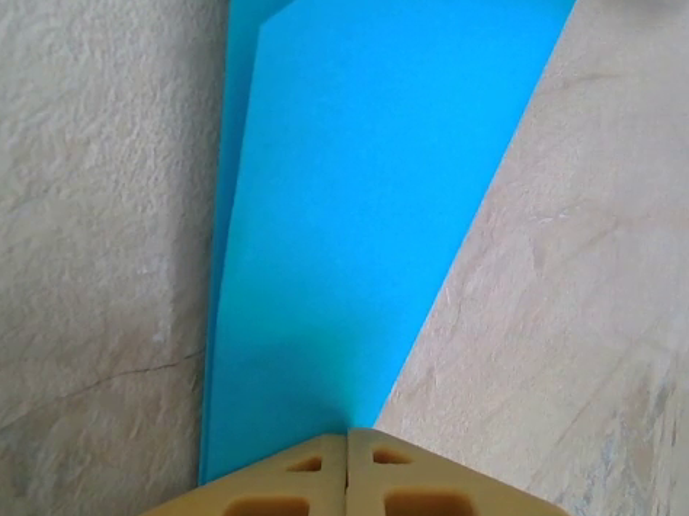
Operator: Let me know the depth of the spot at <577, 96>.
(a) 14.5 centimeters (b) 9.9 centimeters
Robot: a
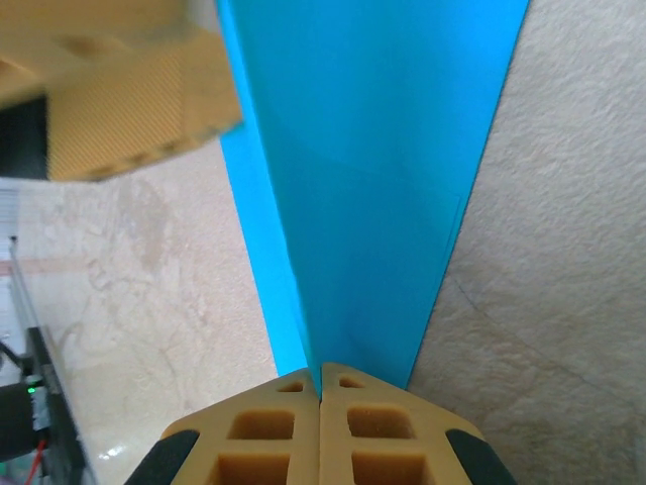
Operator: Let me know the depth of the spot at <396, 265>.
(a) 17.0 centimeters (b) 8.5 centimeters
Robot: b
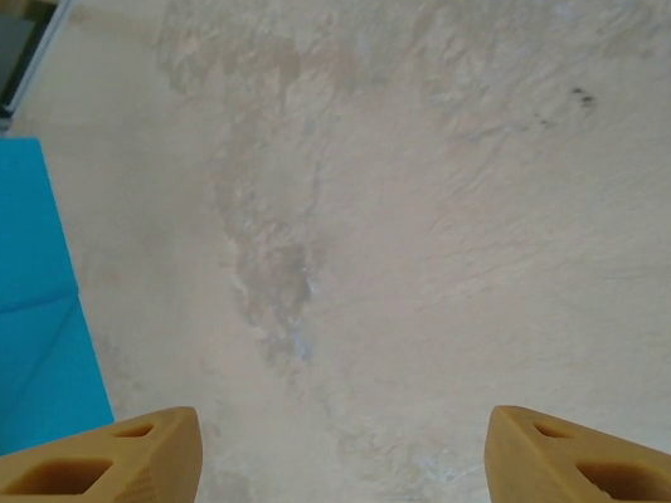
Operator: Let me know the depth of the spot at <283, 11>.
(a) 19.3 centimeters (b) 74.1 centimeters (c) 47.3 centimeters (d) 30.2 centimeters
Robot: d
